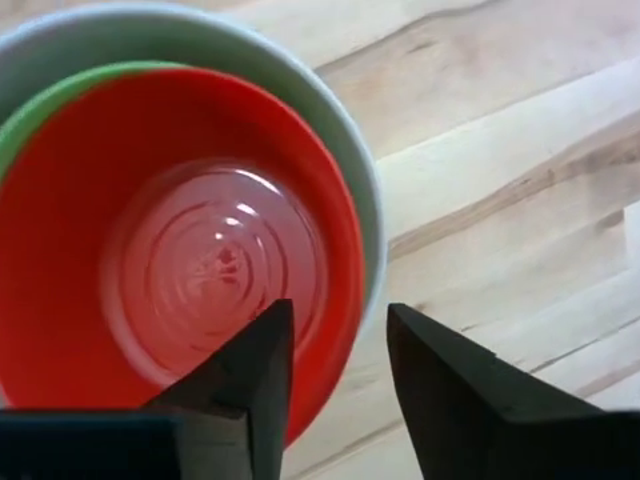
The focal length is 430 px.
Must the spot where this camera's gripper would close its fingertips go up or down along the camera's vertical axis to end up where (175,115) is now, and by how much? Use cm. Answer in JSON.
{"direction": "up", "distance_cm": 6.1}

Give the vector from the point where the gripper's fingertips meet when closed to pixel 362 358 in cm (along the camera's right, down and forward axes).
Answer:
(1.9, 5.0, 14.9)

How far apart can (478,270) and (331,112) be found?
167mm

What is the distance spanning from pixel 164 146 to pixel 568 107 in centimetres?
22.7

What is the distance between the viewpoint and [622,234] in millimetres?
291

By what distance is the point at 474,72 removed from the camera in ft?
0.76

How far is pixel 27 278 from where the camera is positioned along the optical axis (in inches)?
5.45

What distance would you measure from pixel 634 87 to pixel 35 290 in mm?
327

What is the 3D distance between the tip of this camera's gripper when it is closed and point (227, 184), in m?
0.09

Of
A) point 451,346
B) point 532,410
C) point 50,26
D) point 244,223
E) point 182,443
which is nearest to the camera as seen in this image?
point 182,443

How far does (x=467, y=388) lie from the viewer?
0.218 ft

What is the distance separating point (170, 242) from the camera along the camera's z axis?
0.558 feet

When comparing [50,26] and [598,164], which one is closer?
[50,26]

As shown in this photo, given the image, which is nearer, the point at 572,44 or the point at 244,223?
the point at 244,223

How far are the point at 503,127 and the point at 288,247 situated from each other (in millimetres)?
151

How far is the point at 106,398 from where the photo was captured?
0.14 metres

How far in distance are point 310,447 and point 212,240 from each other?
16.1 centimetres

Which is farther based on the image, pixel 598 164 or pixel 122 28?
pixel 598 164

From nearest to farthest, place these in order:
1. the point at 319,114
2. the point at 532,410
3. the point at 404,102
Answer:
1. the point at 532,410
2. the point at 319,114
3. the point at 404,102

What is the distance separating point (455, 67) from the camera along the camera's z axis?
0.747ft

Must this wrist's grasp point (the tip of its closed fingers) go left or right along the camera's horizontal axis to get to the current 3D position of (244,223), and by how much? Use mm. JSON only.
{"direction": "left", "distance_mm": 36}

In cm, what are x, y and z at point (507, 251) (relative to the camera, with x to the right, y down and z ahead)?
(11.4, 0.7, 26.8)

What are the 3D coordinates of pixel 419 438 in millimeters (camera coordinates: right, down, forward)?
(20, 40, 86)

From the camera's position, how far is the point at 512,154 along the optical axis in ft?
0.82

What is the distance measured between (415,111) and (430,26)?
0.04 m

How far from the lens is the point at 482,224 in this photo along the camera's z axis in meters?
0.26

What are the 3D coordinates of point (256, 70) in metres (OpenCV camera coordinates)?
(-0.020, -0.053, 0.134)
